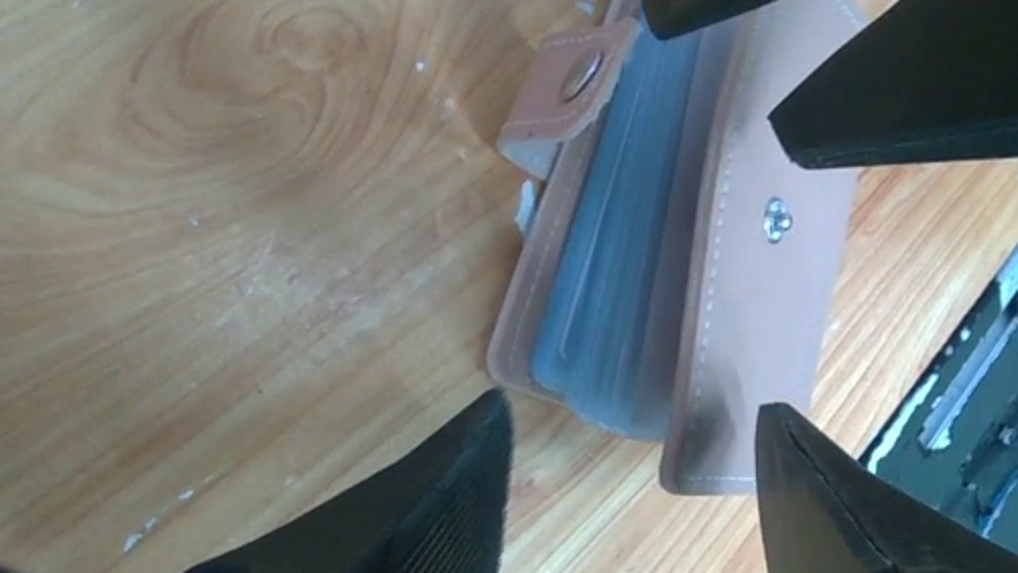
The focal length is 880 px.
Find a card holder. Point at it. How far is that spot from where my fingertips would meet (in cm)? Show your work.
Where the fingertips would meet: at (635, 417), depth ≈ 14.9 cm
Card holder: at (663, 320), depth ≈ 16.1 cm
Ahead = object depth − fingertip depth = 16.1 − 14.9 = 1.2 cm
Right of the fingertips ≈ 0.5 cm
Down from the fingertips ≈ -1.6 cm
Straight-line distance = √(ahead² + right² + down²) = √(1.2² + 0.5² + (-1.6)²) = 2.1 cm
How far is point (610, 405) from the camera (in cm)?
16.3
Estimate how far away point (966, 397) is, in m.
0.291
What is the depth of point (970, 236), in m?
0.283
